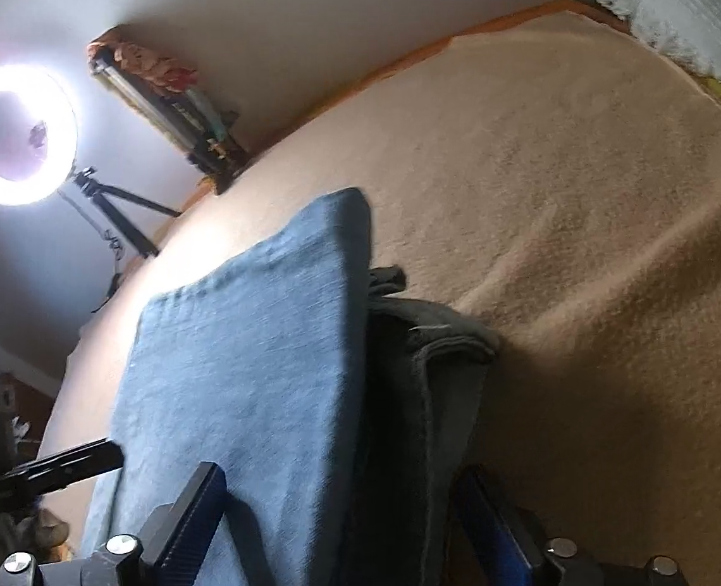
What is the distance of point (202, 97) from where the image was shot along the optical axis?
0.466 m

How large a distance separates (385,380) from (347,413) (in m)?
0.016

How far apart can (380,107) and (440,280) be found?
0.246m

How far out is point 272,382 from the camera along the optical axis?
0.405 feet

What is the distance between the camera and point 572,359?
4.51 inches

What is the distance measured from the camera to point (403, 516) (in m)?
0.090

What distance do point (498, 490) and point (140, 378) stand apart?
218 millimetres

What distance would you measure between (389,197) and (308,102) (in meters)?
0.361

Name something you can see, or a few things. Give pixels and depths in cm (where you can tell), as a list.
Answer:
- lit ring light (13, 134)
- tripod (124, 224): 53.5 cm

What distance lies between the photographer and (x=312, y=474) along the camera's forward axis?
3.63 inches

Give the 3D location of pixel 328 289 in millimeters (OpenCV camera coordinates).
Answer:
(-10, -1, 125)

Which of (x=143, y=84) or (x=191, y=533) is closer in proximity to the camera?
(x=191, y=533)

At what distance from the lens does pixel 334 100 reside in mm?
458

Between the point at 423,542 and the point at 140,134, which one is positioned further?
the point at 140,134

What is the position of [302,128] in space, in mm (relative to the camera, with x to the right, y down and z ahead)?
(-68, -209, 453)

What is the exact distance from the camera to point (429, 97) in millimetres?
301

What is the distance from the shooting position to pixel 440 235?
19.0 centimetres

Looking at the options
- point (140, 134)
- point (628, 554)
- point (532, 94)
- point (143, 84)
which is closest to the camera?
point (628, 554)
